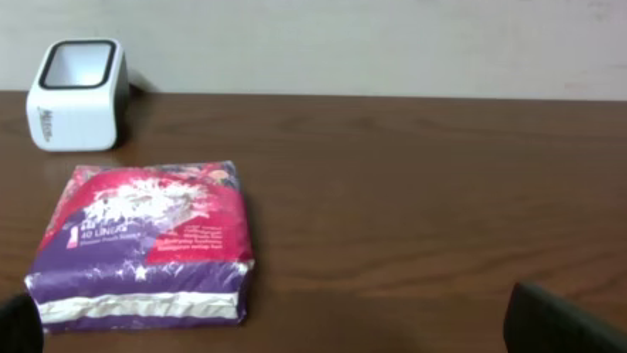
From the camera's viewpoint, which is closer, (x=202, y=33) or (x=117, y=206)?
(x=117, y=206)

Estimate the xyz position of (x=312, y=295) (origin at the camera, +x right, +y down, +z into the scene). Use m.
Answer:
(-0.001, 0.081, 0.316)

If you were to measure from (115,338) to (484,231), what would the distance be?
287mm

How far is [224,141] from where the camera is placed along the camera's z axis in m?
0.493

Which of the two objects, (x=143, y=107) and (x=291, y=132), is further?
(x=143, y=107)

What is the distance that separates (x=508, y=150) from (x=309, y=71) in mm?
251

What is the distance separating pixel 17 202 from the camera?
38.2 cm

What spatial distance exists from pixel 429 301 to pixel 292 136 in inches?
9.81

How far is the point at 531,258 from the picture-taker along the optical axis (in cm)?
36.1

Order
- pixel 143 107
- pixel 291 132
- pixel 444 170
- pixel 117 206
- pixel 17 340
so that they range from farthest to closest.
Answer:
pixel 143 107 > pixel 291 132 > pixel 444 170 > pixel 117 206 > pixel 17 340

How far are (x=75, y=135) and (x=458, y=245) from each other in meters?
0.372

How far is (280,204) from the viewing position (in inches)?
15.85

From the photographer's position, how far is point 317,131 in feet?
1.711

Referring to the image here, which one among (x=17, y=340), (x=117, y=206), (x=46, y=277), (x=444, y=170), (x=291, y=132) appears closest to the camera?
(x=17, y=340)

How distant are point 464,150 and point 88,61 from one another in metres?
0.414

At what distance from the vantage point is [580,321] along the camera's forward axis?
0.080 meters

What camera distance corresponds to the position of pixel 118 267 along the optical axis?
0.827 feet

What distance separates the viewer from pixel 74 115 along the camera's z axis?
43.3 cm

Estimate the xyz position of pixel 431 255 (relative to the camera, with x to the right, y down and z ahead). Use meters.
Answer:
(0.087, 0.059, 0.357)

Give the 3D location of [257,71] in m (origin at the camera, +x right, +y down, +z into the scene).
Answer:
(-0.073, -0.136, 0.590)

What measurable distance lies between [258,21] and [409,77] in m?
0.205

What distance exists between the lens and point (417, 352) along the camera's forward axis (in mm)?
285

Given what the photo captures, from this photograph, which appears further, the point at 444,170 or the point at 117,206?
the point at 444,170
